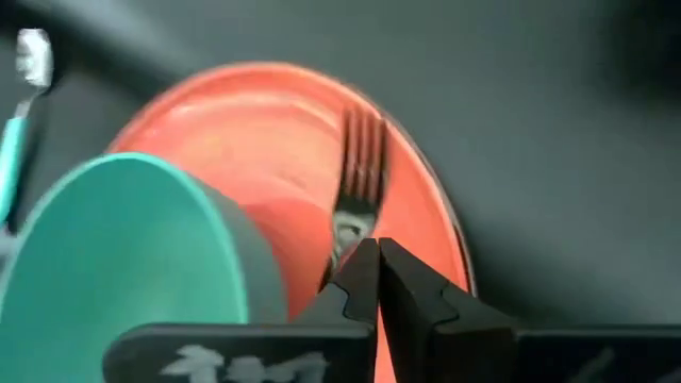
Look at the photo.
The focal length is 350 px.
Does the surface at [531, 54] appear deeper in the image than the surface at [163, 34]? no
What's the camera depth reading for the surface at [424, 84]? 18.7 centimetres
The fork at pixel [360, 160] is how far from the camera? 17.0 centimetres
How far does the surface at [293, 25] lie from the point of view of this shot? 23.0 centimetres
